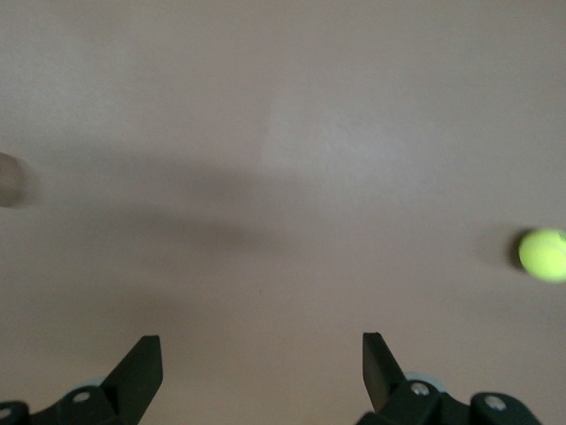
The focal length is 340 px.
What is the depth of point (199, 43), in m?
0.453
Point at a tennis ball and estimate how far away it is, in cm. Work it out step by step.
Pixel: (543, 247)
Endpoints: (542, 229), (542, 279)
Size in the image = 279 - 229 = 50 px
Physical size: about 6.7 cm
Distance = focal length * physical size / size in the image = 340 * 6.7 / 50 = 45.6 cm
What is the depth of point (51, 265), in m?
0.505
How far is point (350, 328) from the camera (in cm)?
51.4
